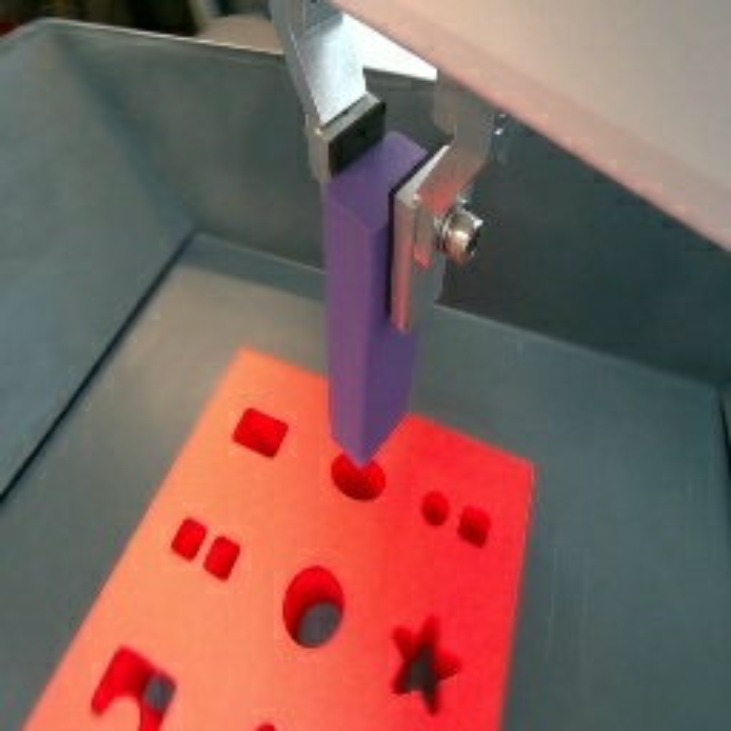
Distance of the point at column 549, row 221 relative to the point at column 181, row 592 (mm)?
345 mm
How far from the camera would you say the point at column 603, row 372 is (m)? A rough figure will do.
0.39 m
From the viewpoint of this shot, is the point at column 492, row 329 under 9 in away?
No
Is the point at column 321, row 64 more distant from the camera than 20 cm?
No
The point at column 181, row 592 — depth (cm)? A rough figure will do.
26 cm
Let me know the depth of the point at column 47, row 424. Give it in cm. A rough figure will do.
38 cm
